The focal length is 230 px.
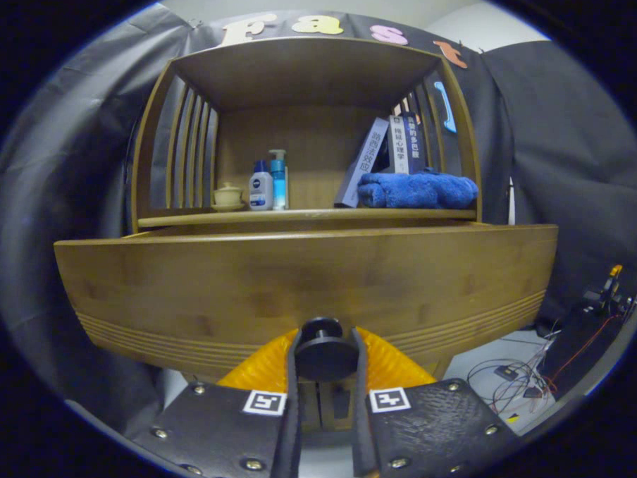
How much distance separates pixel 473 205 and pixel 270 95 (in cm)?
58.1

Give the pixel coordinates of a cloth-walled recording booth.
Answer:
[562, 158]

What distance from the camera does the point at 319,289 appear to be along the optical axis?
0.481 feet

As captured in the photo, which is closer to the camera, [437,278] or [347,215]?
[437,278]

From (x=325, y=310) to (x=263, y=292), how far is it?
0.141 feet

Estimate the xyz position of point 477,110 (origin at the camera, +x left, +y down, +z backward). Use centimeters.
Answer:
(-69.2, -66.5, -67.9)

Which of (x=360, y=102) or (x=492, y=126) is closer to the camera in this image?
(x=360, y=102)

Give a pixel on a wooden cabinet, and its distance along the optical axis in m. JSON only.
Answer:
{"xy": [302, 283], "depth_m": 0.145}

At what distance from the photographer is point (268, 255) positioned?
142 mm

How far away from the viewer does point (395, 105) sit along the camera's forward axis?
21.90 inches

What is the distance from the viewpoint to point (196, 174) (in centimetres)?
49.9

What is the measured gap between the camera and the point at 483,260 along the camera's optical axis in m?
0.148

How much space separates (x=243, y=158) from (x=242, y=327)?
597mm

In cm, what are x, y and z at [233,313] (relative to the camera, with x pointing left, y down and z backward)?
(6.0, 5.9, -14.6)

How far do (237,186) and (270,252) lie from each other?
55.4cm

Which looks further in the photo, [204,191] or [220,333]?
[204,191]

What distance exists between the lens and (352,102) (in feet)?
1.864

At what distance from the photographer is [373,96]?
20.30 inches

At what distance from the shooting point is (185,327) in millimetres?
145
